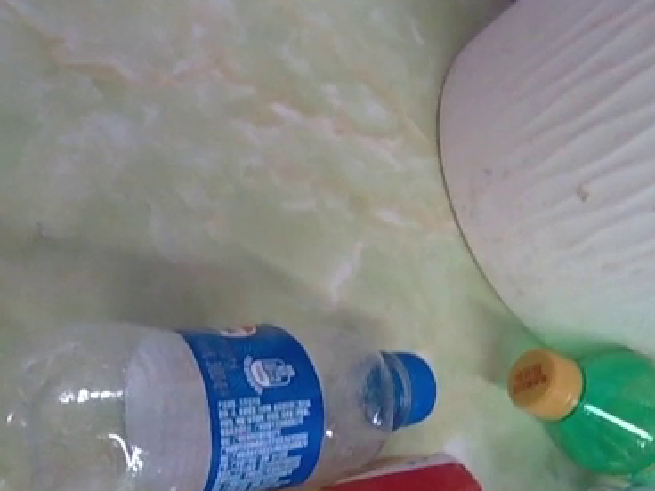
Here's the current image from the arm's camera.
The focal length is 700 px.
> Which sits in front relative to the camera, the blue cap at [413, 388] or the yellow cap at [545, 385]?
the blue cap
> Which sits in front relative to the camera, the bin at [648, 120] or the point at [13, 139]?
the point at [13, 139]
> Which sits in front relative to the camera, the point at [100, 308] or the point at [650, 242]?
the point at [100, 308]
